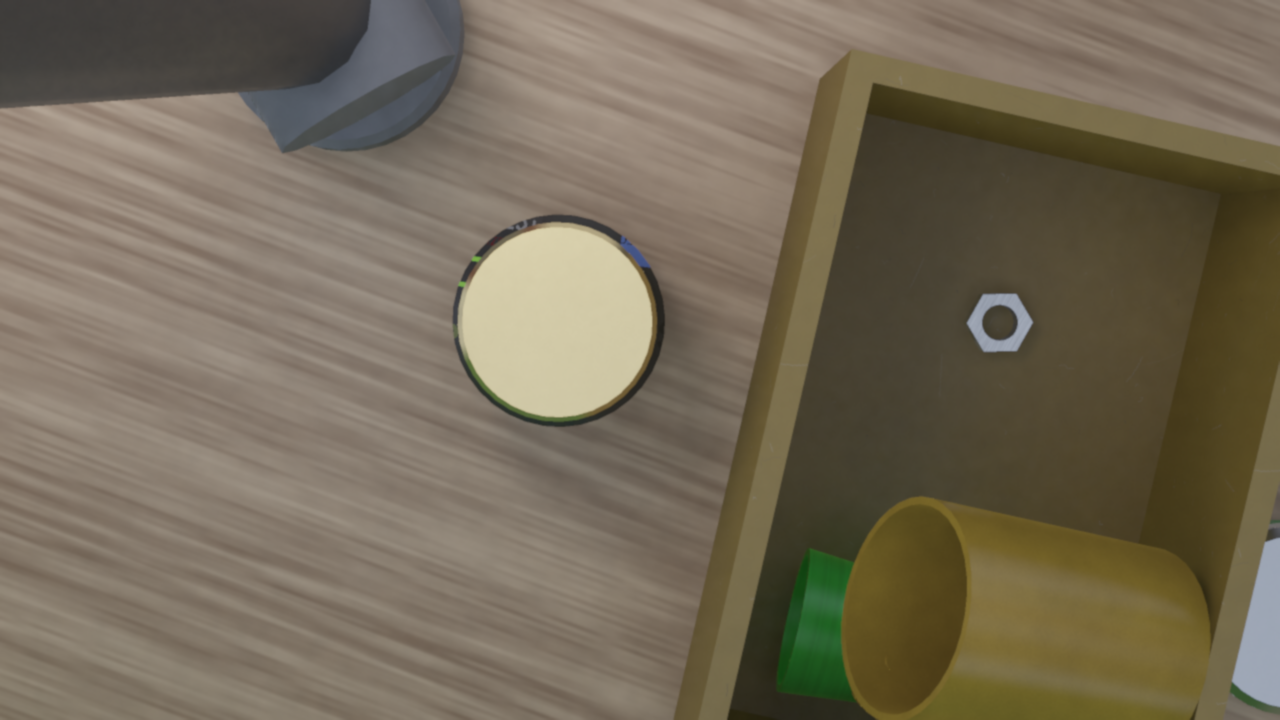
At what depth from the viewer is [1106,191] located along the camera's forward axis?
1.13m

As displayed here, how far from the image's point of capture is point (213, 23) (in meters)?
0.79

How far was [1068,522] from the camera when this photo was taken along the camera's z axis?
1.14m

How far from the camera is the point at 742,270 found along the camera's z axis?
113.8 centimetres

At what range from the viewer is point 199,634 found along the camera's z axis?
3.757 ft

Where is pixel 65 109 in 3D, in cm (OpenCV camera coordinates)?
(-26.1, -11.4, 113.4)

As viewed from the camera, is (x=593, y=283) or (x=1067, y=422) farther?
(x=1067, y=422)

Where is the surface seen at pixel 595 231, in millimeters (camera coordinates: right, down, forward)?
(-18, -52, 1015)

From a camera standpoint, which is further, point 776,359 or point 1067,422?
point 1067,422

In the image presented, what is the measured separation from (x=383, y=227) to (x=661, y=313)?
0.550 feet

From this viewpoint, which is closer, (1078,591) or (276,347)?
(1078,591)

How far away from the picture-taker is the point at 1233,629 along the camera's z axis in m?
0.97

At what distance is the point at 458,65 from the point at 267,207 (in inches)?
4.29

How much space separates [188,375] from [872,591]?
340 mm

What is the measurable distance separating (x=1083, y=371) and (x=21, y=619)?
49.9cm

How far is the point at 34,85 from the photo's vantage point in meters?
0.68

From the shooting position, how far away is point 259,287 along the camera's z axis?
44.81 inches
